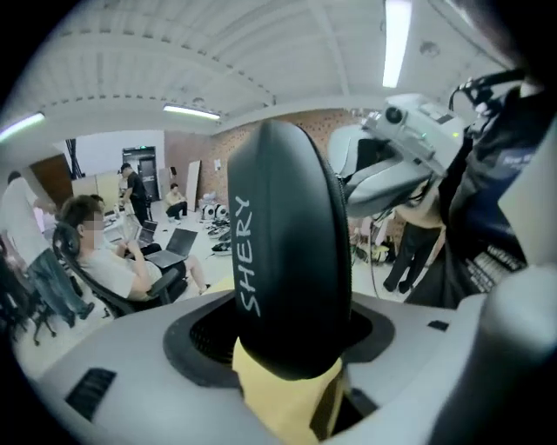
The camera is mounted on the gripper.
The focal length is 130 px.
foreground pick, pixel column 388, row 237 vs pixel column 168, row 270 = pixel column 168, row 270
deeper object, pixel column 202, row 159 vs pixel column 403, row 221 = pixel column 202, row 159
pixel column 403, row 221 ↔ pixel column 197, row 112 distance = 14.2 feet
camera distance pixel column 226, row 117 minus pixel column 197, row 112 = 3.5 feet
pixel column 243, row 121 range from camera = 9.0 feet
